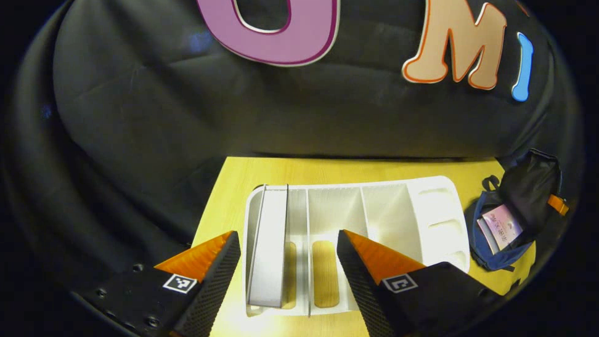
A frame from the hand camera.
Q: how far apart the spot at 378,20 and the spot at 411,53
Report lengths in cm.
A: 9.1cm
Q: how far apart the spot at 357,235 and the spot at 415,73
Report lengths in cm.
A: 33.2cm
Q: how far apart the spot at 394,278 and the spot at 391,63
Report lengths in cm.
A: 34.4cm
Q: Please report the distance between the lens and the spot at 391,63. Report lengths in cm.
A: 26.5cm
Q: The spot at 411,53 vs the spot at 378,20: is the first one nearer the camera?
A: no
